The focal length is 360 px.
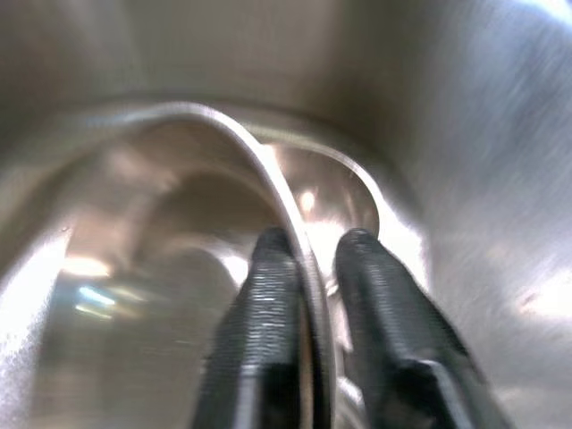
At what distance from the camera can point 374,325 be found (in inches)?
2.56

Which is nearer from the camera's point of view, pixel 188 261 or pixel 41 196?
pixel 188 261

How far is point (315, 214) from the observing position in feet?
0.970

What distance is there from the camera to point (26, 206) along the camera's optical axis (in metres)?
0.350

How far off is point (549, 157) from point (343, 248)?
13.5cm

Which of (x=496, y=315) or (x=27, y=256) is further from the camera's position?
(x=27, y=256)

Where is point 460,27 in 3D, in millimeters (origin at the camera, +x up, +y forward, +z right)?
(112, 224, 108)

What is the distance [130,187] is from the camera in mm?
175

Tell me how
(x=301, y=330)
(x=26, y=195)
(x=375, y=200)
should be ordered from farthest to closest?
(x=26, y=195) > (x=375, y=200) > (x=301, y=330)

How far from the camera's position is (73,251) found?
18.1 cm

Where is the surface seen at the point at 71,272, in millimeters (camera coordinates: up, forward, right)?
(-31, 179, -106)

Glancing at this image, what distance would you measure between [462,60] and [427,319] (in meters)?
0.216

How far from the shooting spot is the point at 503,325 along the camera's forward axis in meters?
0.179

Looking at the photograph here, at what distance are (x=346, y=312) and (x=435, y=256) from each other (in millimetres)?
214

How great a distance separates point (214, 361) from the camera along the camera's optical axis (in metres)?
0.061

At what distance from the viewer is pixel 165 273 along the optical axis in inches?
6.50

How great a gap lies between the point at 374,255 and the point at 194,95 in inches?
14.31

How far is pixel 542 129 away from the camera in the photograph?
0.171m

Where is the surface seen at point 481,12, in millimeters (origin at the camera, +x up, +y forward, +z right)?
(114, 211, 113)

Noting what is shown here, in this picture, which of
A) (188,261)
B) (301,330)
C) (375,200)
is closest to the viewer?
(301,330)

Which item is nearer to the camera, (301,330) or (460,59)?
(301,330)

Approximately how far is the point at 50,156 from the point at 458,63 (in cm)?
38.4

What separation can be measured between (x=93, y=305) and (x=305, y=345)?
14.5 cm
